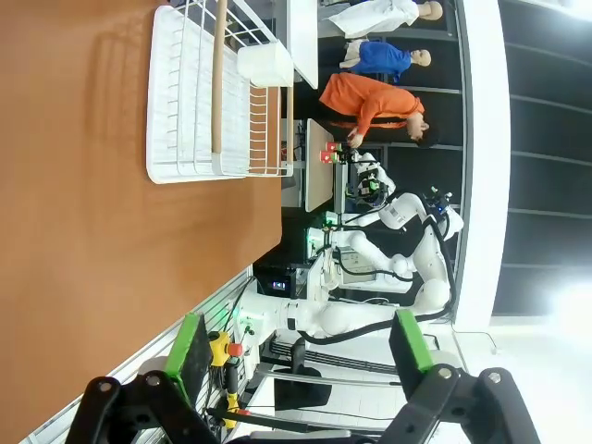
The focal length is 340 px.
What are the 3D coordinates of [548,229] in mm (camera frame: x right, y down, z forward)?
(2802, 32, 2970)

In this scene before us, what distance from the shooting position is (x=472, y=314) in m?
3.296

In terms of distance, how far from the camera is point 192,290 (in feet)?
2.059

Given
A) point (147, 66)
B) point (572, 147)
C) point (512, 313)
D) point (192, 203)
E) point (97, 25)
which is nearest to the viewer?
point (97, 25)

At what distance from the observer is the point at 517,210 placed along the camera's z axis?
3030 mm

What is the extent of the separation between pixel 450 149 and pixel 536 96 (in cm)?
121.4

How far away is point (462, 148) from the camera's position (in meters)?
3.113

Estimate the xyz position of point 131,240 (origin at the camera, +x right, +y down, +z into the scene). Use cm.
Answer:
(-24.1, 1.9, 45.4)

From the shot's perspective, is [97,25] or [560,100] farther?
[560,100]

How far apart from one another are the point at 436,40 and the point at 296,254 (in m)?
2.697

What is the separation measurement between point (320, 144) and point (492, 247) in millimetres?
2149

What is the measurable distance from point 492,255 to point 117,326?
358.5 cm

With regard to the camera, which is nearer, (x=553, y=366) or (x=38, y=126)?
(x=38, y=126)

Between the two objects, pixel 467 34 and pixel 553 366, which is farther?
pixel 467 34

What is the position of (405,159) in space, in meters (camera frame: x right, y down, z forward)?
(1.129, -0.693, 3.279)

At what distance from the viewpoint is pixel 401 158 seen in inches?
129.39

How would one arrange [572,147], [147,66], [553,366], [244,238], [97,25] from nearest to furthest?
[97,25] → [147,66] → [244,238] → [553,366] → [572,147]

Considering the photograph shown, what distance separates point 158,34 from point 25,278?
41.1 centimetres

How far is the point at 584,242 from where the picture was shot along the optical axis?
2.877m

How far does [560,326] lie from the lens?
2.911 metres

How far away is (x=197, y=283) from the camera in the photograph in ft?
2.119

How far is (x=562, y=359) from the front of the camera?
2409mm

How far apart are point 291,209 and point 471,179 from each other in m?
1.904
